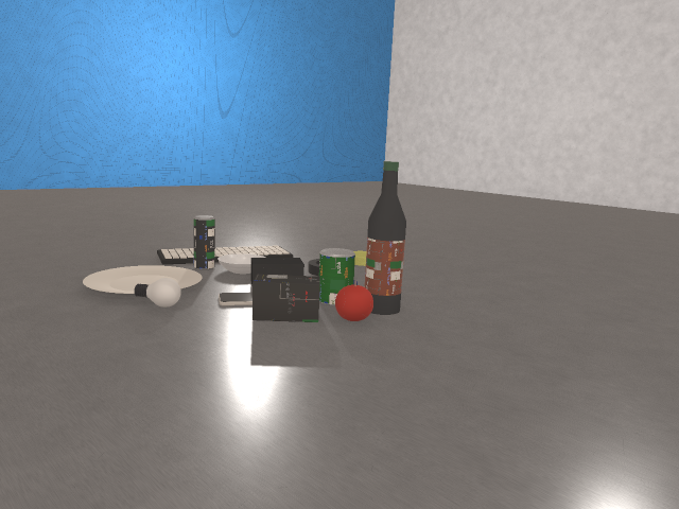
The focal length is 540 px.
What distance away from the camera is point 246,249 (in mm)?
1568

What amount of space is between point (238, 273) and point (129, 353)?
52.8 cm

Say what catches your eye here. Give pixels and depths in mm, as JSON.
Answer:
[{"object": "bulb", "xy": [160, 292], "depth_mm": 1035}, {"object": "box", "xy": [285, 298], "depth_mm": 1007}, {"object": "bowl", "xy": [238, 260], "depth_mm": 1424}, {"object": "can", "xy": [335, 273], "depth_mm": 1108}]

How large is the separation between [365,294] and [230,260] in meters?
0.521

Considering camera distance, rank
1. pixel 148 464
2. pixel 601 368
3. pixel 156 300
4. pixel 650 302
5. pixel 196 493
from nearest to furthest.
pixel 196 493, pixel 148 464, pixel 601 368, pixel 156 300, pixel 650 302

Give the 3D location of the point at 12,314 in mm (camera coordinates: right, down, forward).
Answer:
(-592, 108, 983)

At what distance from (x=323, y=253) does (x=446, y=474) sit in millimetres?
615

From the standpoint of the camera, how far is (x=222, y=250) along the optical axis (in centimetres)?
153.7

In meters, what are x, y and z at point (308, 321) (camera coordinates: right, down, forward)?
(-0.059, 0.126, 1.018)

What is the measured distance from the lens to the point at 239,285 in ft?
4.090

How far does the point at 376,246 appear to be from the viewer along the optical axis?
3.491ft

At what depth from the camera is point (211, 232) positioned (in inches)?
53.56

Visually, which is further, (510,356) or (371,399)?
(510,356)

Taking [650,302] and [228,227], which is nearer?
[650,302]

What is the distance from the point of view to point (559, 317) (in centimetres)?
112.5

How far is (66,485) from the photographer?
1.704 feet

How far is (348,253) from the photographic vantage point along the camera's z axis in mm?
1114

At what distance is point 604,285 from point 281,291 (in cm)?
89.9
